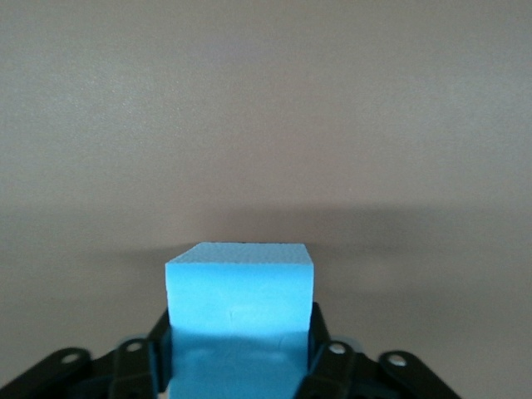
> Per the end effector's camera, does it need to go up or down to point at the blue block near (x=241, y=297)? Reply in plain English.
Should be up.
